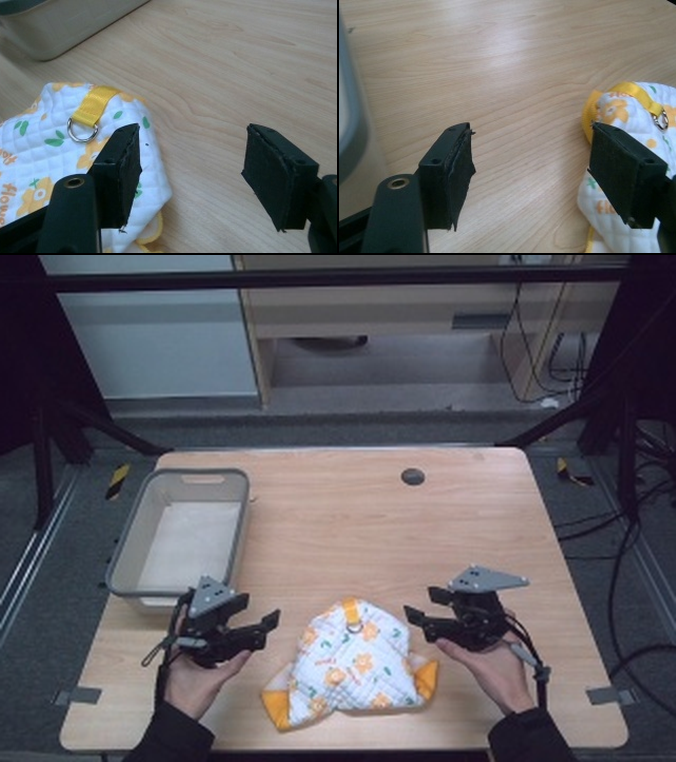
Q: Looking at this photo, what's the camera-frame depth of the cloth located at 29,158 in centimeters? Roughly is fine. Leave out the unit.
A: 17
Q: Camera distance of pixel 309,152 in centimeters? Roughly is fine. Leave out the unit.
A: 19
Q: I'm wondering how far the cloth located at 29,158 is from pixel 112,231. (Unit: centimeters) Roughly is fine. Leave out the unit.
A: 9
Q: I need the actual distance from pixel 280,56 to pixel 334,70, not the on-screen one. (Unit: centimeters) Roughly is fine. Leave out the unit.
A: 6
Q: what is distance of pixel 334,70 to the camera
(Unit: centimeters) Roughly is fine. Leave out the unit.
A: 24
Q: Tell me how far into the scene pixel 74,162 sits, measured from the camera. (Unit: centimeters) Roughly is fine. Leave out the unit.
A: 17
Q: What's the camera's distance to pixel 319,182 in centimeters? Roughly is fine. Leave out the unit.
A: 7
